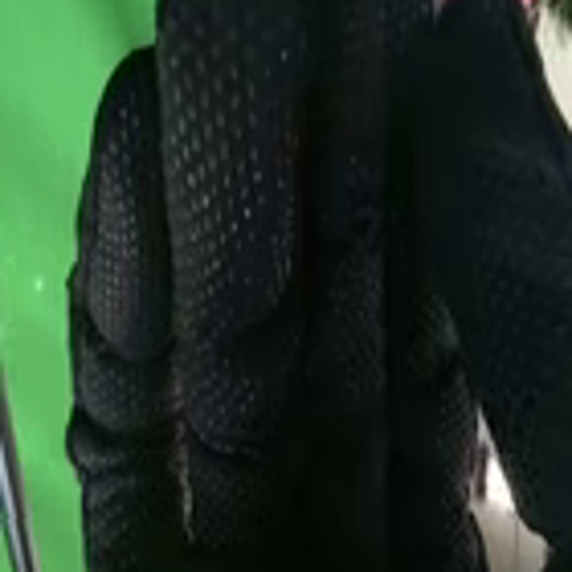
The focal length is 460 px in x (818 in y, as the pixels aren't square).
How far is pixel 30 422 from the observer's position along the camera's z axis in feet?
3.646

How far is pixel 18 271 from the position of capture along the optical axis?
3.468 ft

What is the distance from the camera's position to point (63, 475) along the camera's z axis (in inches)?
46.72

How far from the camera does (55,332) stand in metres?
1.136

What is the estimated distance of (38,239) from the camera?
3.548 ft

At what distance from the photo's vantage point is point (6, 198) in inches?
40.18

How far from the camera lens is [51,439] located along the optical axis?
1.154 metres

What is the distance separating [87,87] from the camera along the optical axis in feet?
3.692
